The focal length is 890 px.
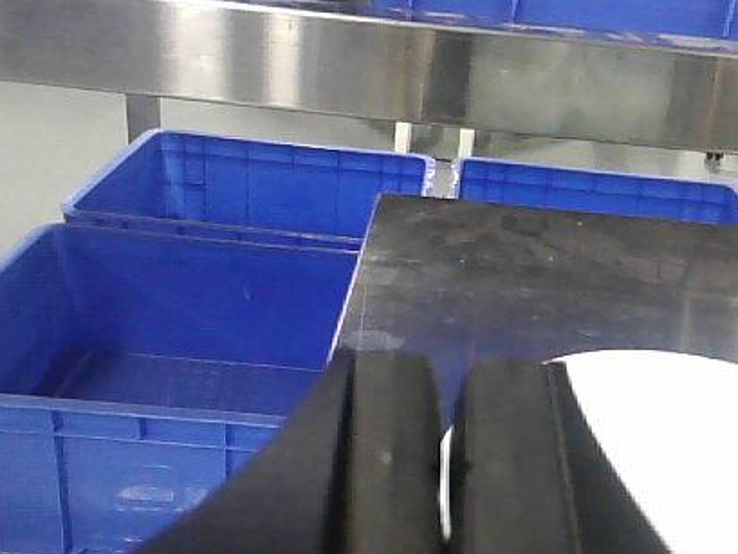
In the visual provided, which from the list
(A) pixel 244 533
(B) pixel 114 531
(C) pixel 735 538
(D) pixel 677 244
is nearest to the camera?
(A) pixel 244 533

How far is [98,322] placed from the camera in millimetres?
1067

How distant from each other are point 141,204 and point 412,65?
77.7 centimetres

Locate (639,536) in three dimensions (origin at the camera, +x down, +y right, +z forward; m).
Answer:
(0.024, 0.025, 0.083)

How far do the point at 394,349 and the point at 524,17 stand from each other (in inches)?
9.56

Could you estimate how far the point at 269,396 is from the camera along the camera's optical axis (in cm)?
99.3

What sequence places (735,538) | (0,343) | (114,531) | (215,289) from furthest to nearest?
(215,289)
(0,343)
(114,531)
(735,538)

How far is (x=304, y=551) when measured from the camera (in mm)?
75

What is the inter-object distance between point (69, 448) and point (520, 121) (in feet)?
1.563

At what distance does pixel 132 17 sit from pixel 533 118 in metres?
0.233

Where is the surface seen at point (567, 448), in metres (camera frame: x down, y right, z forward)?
(0.018, 0.021, 0.096)

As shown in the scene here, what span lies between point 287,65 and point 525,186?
656 millimetres

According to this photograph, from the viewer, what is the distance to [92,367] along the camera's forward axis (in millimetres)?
1039

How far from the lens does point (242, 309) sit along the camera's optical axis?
1.044 m

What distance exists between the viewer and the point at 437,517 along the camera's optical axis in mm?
91

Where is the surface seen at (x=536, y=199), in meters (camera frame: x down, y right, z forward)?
(-0.096, 0.206, 1.090)

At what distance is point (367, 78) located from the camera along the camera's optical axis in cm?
50.1

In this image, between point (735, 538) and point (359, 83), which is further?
point (359, 83)

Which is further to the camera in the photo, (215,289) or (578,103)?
(215,289)

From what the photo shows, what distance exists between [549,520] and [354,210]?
3.852 ft

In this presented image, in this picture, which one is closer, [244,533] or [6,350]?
[244,533]

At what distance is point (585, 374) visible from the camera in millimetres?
348

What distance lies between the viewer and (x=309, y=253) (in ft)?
3.305
